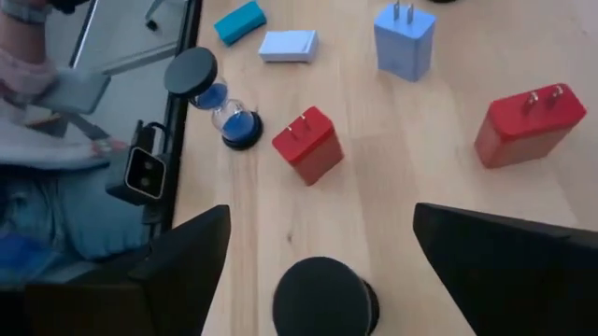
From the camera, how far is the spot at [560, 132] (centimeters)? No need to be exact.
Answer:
Estimated at 19 cm.
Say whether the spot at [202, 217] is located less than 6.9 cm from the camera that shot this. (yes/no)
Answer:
No.
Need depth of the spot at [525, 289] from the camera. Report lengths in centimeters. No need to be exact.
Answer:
Its depth is about 6 cm.
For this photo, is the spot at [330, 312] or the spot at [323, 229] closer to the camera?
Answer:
Should be the spot at [330, 312].
